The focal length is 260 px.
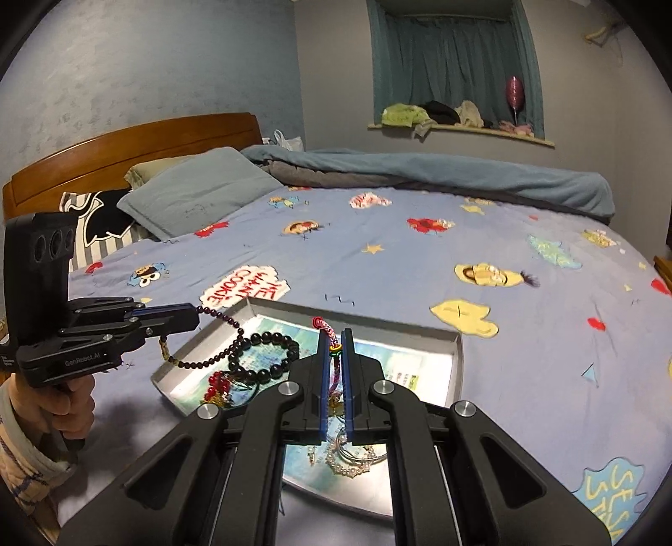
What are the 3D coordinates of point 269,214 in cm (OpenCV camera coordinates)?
(-21.3, -20.4, 82.8)

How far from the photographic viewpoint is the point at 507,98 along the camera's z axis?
1.65 meters

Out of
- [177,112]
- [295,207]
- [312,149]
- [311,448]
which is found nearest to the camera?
[311,448]

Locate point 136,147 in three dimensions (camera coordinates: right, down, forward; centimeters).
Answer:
(-100.1, -65.1, 90.7)

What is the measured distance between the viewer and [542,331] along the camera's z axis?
25.3 centimetres

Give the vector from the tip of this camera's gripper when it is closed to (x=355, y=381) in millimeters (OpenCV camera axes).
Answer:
(6, 0, -44)

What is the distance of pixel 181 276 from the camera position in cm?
49.9

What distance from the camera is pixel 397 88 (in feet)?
6.25

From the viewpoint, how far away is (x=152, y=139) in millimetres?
975

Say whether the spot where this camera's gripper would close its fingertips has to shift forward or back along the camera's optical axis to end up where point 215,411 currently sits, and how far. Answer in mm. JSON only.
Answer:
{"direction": "back", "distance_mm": 65}

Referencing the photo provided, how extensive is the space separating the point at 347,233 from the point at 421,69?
2544 mm

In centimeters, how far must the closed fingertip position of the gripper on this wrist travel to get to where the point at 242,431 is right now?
7.5

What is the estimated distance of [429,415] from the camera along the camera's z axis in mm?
70

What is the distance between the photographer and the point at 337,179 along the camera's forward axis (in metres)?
1.10

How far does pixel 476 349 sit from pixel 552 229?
0.60 metres

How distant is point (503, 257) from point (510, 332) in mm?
242

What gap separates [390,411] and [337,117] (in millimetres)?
2499

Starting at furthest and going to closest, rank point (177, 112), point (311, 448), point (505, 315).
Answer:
point (177, 112) → point (505, 315) → point (311, 448)

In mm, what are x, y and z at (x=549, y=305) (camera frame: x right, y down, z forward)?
(332, 45, 293)

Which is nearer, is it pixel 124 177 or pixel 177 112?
pixel 124 177

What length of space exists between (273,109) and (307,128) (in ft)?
1.63

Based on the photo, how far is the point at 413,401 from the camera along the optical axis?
0.07 meters

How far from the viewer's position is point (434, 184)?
0.95m

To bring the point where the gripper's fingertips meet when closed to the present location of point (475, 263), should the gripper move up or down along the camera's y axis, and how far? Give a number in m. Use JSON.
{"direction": "up", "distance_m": 0.058}

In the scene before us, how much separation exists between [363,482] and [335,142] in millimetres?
2493

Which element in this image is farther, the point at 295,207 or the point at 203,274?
the point at 295,207
